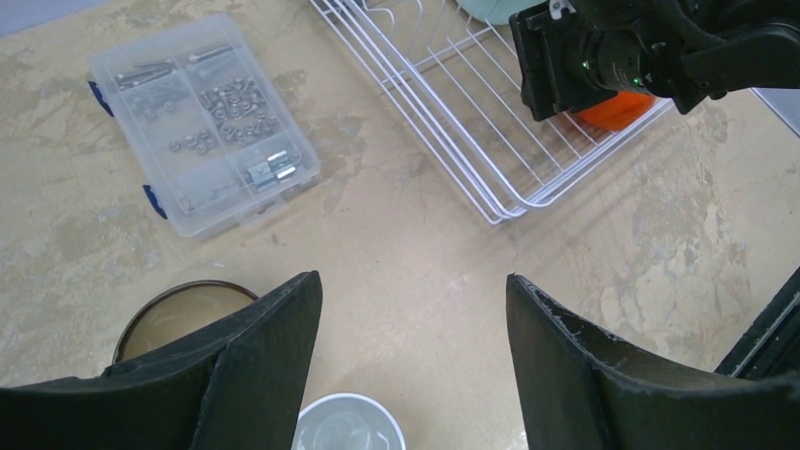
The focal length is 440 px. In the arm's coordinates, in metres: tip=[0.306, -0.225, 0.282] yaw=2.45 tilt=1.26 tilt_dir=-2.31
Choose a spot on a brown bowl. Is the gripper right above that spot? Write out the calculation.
Brown bowl: pixel (197, 302)
Where the gripper would land: (375, 354)
Gap right in the image ≈ -0.143 m
Gap up in the image ≈ 0.031 m
Image right, in the arm's axes = (cos(yaw), sin(yaw)) = (cos(2.45), sin(2.45)) = (-0.770, 0.638)
Image up, in the arm's axes = (-sin(yaw), cos(yaw)) = (-0.638, -0.770)
Move = gap right · image right + gap up · image up = -0.143 · (-0.770, 0.638) + 0.031 · (-0.638, -0.770) = (0.090, -0.115) m
Target = tip + move = (0.306, -0.225) + (0.090, -0.115) = (0.396, -0.340) m
Distance to move = √(0.090² + (-0.115)²) = 0.146 m
Lined up (within 0.02 m)? 0.146 ≥ 0.02, so no
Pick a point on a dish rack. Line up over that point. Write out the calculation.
Dish rack: pixel (438, 58)
Where the gripper would land: (375, 354)
Gap right in the image ≈ 0.055 m
Gap up in the image ≈ 0.338 m
Image right, in the arm's axes = (cos(yaw), sin(yaw)) = (cos(2.45), sin(2.45)) = (-0.770, 0.638)
Image up, in the arm's axes = (-sin(yaw), cos(yaw)) = (-0.638, -0.770)
Move = gap right · image right + gap up · image up = 0.055 · (-0.770, 0.638) + 0.338 · (-0.638, -0.770) = (-0.258, -0.225) m
Target = tip + move = (0.306, -0.225) + (-0.258, -0.225) = (0.048, -0.450) m
Distance to move = √((-0.258)² + (-0.225)²) = 0.342 m
Lined up to begin with (within 0.02 m)? 0.342 ≥ 0.02, so no
